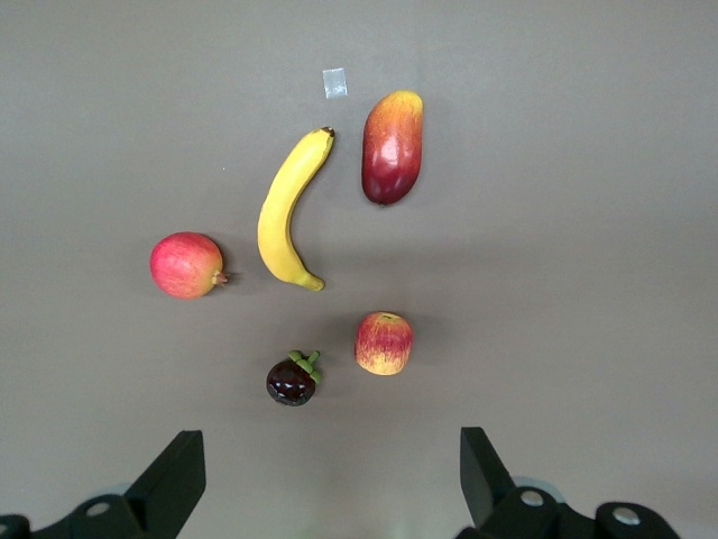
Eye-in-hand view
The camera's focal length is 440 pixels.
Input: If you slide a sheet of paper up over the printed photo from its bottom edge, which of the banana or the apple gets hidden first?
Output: The apple.
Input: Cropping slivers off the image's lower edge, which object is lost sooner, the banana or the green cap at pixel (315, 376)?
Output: The green cap.
